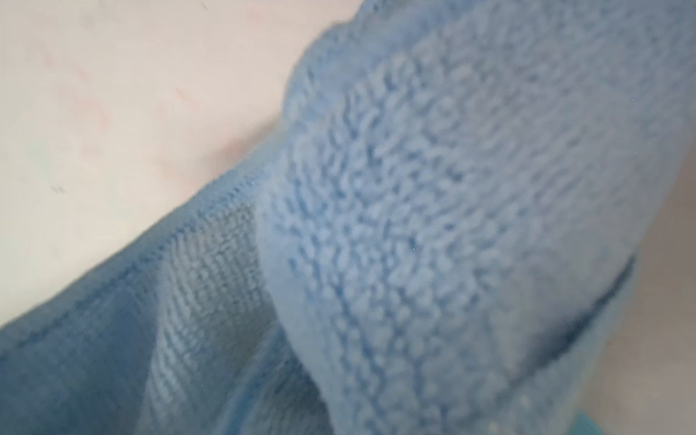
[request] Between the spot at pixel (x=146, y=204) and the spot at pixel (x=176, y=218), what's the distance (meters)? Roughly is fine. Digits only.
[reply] 0.02
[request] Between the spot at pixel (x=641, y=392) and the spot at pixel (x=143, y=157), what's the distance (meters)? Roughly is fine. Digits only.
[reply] 0.15
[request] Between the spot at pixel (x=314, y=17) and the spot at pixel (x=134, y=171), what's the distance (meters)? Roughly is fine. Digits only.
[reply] 0.07
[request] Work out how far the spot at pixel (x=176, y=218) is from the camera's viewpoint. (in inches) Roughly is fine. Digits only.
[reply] 5
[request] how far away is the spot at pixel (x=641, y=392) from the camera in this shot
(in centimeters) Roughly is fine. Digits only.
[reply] 10
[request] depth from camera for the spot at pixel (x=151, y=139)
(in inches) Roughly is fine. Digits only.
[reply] 5
